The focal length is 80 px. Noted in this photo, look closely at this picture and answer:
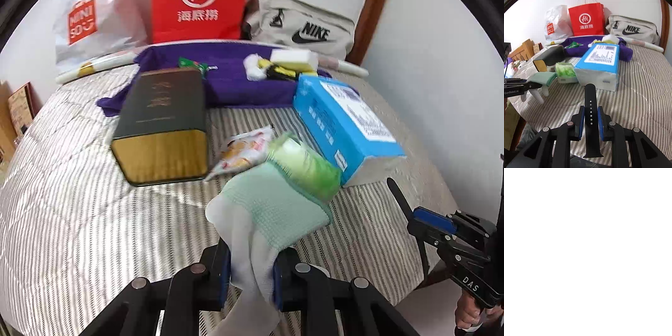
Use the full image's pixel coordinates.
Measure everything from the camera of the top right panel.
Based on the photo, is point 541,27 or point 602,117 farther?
point 541,27

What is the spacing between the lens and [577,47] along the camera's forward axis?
297mm

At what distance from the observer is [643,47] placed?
35.5 cm

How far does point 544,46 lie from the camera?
0.82 m

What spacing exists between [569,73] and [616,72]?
0.349ft

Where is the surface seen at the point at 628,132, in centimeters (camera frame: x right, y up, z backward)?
(4.1, -4.9, -6.2)

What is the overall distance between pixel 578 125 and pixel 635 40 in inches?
19.67

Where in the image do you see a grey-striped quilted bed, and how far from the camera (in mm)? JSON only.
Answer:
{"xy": [647, 90], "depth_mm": 163}

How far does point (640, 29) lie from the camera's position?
0.32 m

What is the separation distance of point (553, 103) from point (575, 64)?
162mm

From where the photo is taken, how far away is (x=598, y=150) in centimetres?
7.6

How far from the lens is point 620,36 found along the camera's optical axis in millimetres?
399

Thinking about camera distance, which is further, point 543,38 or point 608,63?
point 543,38

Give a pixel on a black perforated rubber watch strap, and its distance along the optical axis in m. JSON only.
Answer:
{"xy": [590, 102], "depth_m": 0.129}

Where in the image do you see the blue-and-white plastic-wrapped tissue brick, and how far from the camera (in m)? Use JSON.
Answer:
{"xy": [600, 62], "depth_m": 0.161}

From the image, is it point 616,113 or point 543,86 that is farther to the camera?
point 543,86

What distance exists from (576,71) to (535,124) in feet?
0.54

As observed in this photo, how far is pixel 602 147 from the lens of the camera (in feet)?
0.34

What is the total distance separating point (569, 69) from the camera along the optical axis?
7.43 inches

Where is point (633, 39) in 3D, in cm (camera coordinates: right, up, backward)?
(26.0, 26.2, -35.9)
